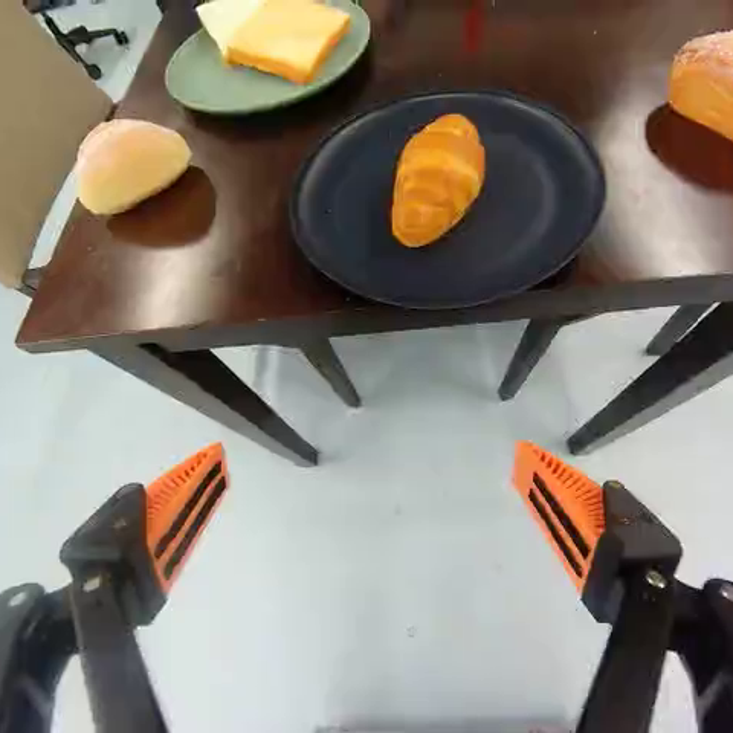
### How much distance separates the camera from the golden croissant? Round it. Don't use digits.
twenty-six centimetres

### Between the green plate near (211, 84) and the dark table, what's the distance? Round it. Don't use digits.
twenty-nine centimetres

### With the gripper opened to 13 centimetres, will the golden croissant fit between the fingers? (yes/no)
yes

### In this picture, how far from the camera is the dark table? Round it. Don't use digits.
twenty-eight centimetres

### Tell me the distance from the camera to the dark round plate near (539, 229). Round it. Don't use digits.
twenty-seven centimetres

